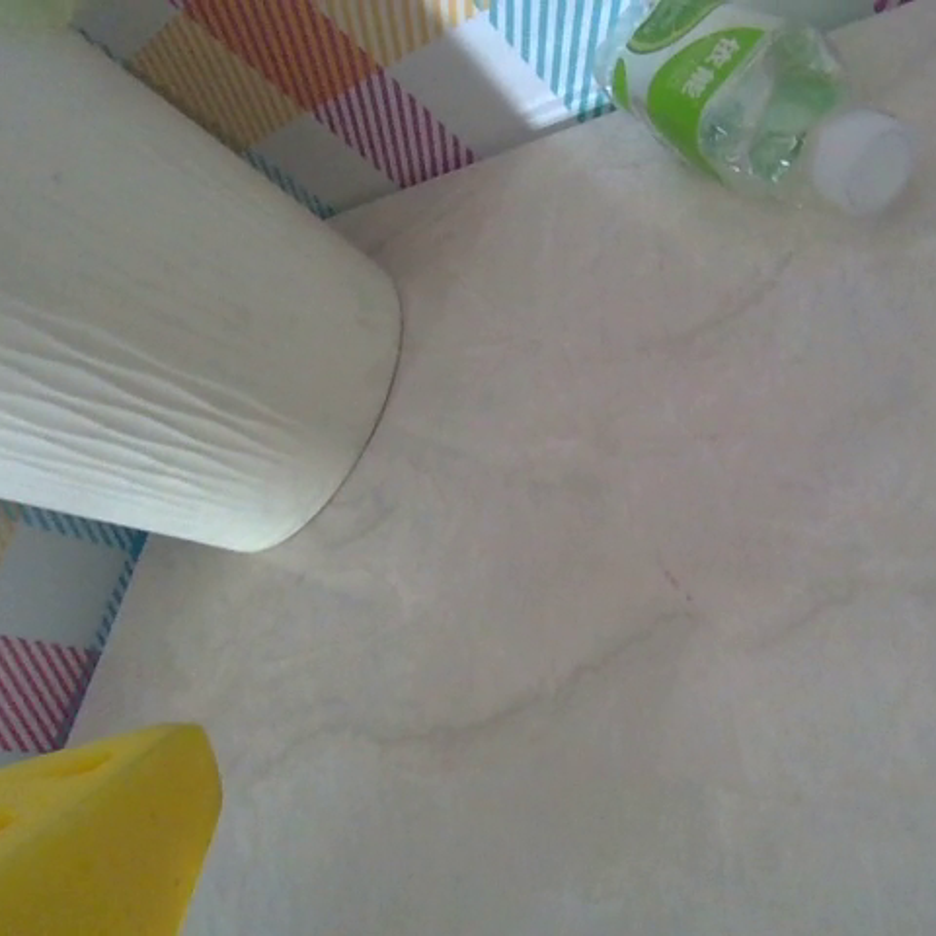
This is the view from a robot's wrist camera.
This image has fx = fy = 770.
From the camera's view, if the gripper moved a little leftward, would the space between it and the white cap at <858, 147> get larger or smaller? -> larger
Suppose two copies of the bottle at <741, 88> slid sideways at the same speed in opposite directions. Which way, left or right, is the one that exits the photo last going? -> left
